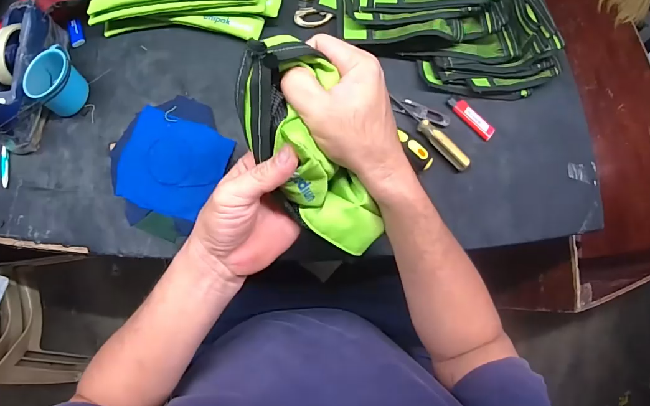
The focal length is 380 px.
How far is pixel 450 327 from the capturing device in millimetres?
362

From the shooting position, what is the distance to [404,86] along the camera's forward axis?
0.521 metres

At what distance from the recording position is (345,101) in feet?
0.903

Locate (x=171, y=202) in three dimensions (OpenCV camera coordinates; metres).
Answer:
(-0.187, 0.002, 0.440)

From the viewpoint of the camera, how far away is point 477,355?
0.351 meters

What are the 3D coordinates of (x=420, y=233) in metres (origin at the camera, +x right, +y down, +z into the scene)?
(0.083, 0.028, 0.326)

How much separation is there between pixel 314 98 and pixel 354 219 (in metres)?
0.109

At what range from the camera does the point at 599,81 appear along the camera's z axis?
1090 millimetres

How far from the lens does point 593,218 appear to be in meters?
0.512

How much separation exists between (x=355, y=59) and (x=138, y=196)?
12.60 inches

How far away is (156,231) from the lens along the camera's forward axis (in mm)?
444

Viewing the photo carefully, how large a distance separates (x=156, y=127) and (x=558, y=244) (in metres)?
0.810

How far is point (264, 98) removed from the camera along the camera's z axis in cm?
26.7

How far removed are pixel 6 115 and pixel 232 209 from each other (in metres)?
0.371

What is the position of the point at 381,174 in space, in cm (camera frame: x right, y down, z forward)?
(4.6, -2.2, 30.1)

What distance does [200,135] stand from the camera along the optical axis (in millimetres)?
458

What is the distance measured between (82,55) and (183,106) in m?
0.216

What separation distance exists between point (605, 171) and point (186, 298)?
4.927 feet
